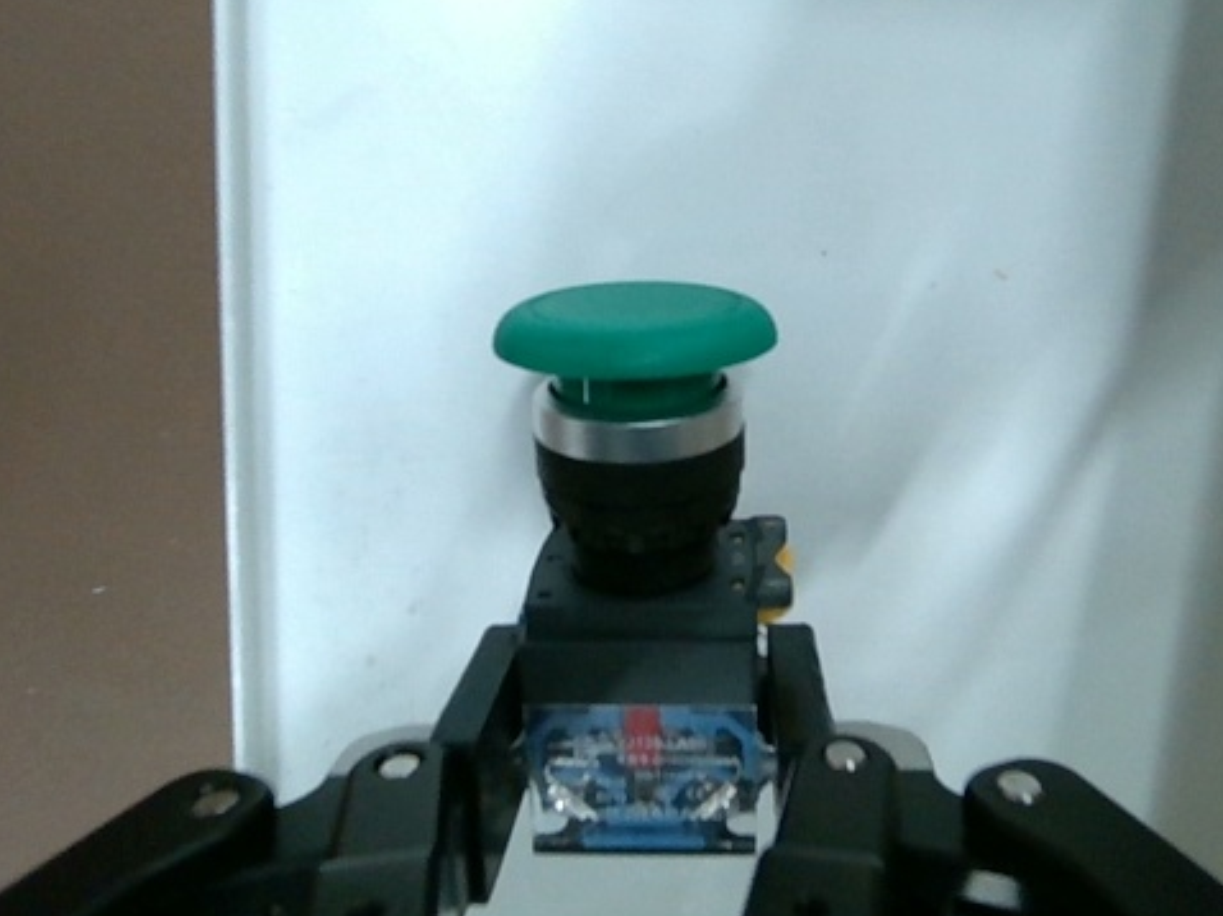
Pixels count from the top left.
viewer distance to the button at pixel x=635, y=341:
5.5 inches
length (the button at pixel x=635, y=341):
1.6 inches
